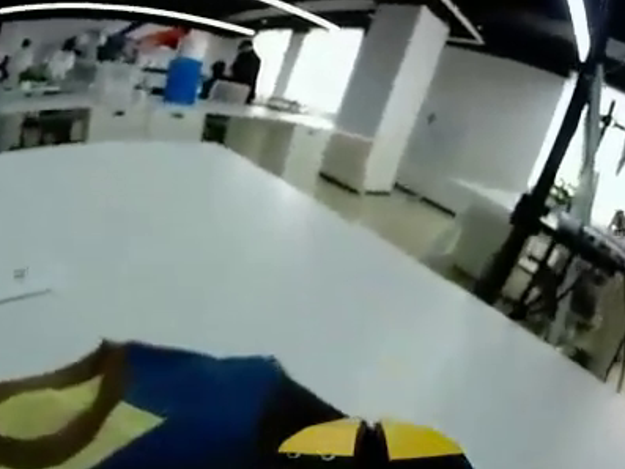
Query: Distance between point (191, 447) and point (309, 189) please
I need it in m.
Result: Around 3.102 metres.
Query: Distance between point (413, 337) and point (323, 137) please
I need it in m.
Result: Around 2.877 metres.
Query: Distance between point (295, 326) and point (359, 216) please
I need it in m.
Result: Around 3.036 metres.
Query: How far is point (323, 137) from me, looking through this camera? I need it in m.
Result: Around 2.990 metres.
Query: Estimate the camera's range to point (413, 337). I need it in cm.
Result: Around 28.5 centimetres.
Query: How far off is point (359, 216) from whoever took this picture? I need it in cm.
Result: Around 325.2 centimetres.
